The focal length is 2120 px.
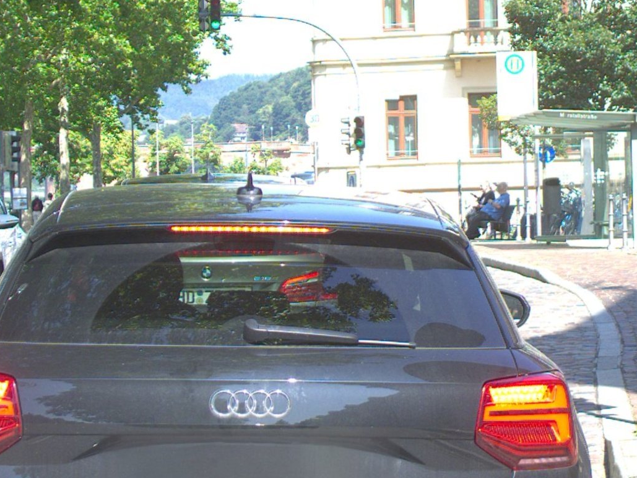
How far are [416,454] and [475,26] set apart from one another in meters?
64.3

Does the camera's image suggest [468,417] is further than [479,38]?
No

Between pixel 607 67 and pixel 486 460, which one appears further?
pixel 607 67

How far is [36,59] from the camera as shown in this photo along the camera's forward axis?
70910mm

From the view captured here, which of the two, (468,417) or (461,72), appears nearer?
(468,417)

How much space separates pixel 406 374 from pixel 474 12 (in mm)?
64374

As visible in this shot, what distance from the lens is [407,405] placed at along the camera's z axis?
4.89m

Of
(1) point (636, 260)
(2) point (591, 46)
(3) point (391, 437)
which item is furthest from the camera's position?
(2) point (591, 46)

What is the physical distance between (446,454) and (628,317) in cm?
1651

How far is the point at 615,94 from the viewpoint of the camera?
43.7m

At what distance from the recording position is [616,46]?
4234cm

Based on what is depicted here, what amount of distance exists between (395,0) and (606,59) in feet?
87.9

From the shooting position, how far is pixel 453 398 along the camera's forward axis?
4.93 m

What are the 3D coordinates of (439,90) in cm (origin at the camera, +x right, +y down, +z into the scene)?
(393, -477, 6885)

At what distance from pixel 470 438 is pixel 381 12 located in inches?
2543

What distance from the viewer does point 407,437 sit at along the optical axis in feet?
16.0

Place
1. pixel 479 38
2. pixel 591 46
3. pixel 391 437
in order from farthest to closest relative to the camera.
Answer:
pixel 479 38
pixel 591 46
pixel 391 437

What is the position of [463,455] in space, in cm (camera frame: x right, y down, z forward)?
(34, 50, 493)

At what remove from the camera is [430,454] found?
4902 mm

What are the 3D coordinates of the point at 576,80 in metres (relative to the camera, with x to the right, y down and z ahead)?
(5.23, -3.19, 43.16)

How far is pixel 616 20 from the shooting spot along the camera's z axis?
142 ft

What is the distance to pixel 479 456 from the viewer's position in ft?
16.1

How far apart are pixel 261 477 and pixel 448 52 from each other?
6426cm
